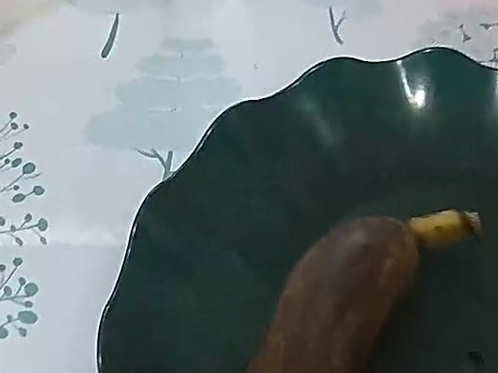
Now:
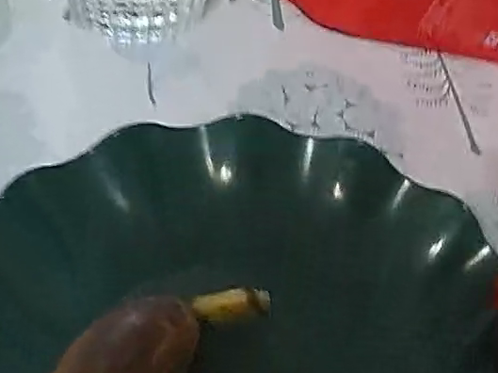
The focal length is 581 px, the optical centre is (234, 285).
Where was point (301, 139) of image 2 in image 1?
[491, 71]
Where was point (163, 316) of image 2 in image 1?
[386, 234]
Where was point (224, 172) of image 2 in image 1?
[423, 102]
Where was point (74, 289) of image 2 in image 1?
[289, 216]
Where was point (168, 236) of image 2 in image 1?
[374, 165]
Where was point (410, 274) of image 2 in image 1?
out of view
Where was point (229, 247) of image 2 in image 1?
[433, 174]
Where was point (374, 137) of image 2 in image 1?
out of view
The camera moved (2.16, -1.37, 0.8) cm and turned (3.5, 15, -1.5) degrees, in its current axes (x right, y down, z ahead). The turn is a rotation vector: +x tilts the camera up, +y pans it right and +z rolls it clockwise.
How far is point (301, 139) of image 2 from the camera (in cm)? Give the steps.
Match in image 1: (491, 71)
Lens distortion: too large to triangulate
Depth ~ 22.7 cm
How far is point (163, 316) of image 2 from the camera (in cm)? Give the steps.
Match in image 1: (386, 234)
Lens distortion: small
With the camera's turn undone = (386, 234) rotated by (-3.5, -15, 1.5) degrees = (231, 273)
Disparity in x = 231 - 163 = 68 px
Pixels from centre = 231 - 234 = -3 px
Depth = (focal length * move right - pixels from centre * move ahead) / disparity = (581 * 2.16 - (-3) * 0.8) / 68 = (1254.96 - (-2.4)) / 68 = 1257.36 / 68 = 18.5 cm
